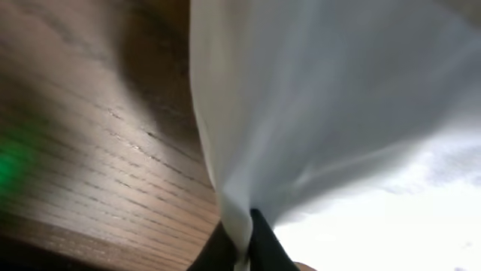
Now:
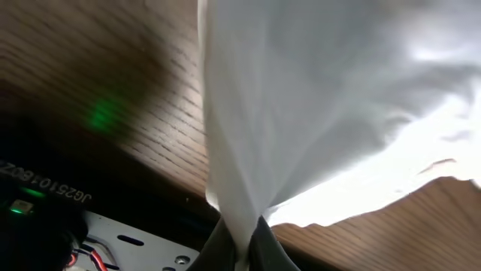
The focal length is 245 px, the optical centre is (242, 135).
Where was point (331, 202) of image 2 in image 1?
out of view
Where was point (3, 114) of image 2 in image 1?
out of view
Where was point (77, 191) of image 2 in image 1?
out of view
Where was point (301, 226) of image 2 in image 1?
out of view
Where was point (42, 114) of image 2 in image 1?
out of view
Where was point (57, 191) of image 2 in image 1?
out of view
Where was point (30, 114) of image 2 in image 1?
out of view
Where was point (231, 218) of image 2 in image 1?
on the gripper
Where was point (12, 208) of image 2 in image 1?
out of view
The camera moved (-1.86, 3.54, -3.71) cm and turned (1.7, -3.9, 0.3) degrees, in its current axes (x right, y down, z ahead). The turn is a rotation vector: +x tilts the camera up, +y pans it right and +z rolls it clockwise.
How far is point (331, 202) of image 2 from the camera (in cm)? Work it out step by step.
In image 1: out of view, so can't triangulate
Depth ≈ 16.4 cm
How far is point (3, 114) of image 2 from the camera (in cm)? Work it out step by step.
In image 1: out of view, so can't triangulate
Depth ≈ 12.4 cm
